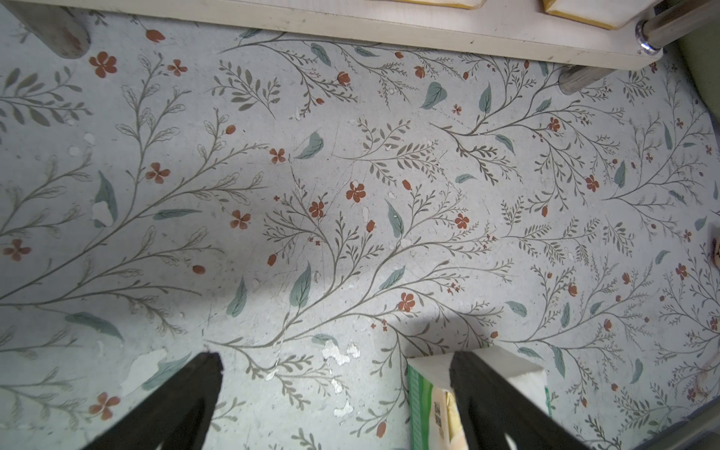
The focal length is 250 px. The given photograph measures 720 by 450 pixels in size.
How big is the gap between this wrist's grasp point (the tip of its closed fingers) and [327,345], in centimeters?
10.0

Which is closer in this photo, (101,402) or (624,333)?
(101,402)

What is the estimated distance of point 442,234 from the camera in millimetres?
221

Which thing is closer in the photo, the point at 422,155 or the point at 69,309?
the point at 69,309

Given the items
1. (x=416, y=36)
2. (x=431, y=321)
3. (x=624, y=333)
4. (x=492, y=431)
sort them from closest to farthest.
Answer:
(x=492, y=431)
(x=416, y=36)
(x=431, y=321)
(x=624, y=333)

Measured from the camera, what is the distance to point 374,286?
201 millimetres

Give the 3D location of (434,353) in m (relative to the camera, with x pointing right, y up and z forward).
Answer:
(0.076, -0.101, 0.208)

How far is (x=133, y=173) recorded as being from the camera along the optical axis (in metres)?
0.170

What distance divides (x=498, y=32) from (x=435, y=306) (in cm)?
19.5

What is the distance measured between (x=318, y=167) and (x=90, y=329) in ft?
0.579

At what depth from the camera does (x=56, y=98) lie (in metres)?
0.164

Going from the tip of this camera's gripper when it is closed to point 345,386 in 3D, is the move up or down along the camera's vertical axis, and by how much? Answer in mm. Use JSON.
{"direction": "down", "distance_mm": 64}

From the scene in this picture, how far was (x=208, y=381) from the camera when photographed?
8.8cm

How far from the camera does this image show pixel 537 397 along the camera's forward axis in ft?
0.555

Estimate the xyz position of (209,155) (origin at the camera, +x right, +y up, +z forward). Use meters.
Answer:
(-0.096, 0.046, 0.183)

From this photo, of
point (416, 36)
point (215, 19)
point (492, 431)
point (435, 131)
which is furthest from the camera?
point (435, 131)

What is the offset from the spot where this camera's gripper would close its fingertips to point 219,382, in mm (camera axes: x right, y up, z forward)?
(-47, -7, 2)

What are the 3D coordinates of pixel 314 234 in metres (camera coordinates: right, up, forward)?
(-0.021, -0.008, 0.194)

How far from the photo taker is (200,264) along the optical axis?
17.3cm

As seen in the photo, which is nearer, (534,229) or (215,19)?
(215,19)

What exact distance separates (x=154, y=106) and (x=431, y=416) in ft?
0.897

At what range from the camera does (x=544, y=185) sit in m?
0.254

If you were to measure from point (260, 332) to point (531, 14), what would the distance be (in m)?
0.288

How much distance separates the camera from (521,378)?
16.7 cm

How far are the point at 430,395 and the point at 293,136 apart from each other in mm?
198

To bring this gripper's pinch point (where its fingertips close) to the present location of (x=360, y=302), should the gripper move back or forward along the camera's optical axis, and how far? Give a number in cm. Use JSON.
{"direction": "forward", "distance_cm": 10.2}

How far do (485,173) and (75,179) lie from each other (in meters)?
0.318
